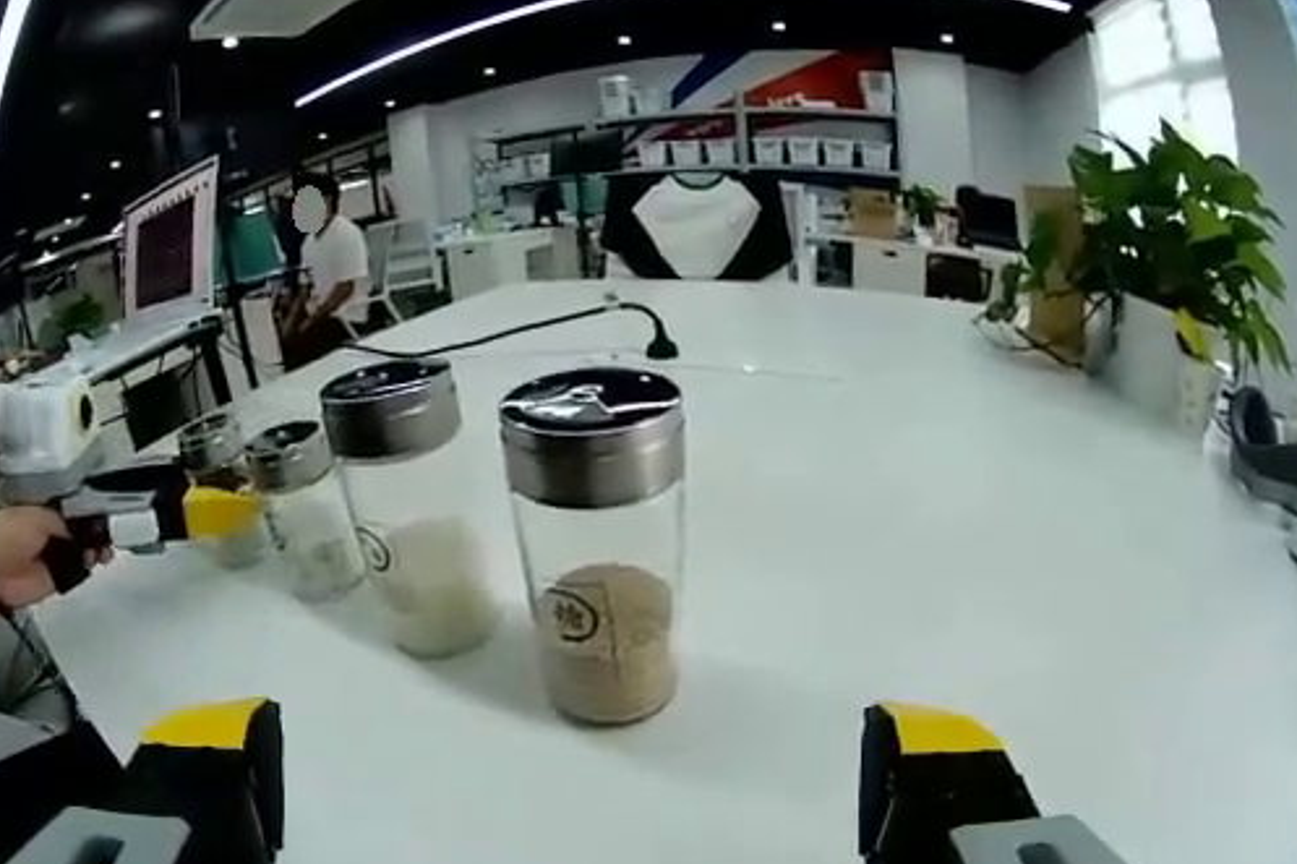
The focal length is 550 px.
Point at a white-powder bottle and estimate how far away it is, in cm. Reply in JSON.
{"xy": [591, 437], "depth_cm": 14.2}
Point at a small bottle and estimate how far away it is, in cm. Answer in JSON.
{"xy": [387, 413], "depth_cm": 18.4}
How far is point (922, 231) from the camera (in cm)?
226.1
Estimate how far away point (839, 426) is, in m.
0.41
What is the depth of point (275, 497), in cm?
24.2
